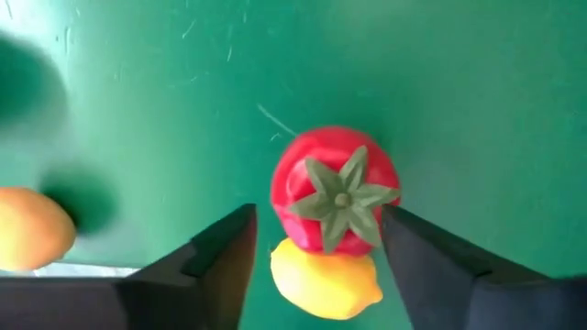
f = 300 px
What's the distance to the yellow-orange plastic lemon @ (38, 229) from the camera position? Answer in millimetres. Number only. -> 218
Is the yellow-orange plastic lemon @ (38, 229) sitting left or right of the fingertips? -> left
Sideways adjustment for the small red tomato? Answer in millimetres. Number only. Use signs: + is right. -> 6
As the gripper's camera sees it, which way, up or down, to aim at the yellow-orange plastic lemon @ (38, 229)? -> down
How far away does the small red tomato sit from the point where this was shot? Answer in millimetres. Number only. -> 123
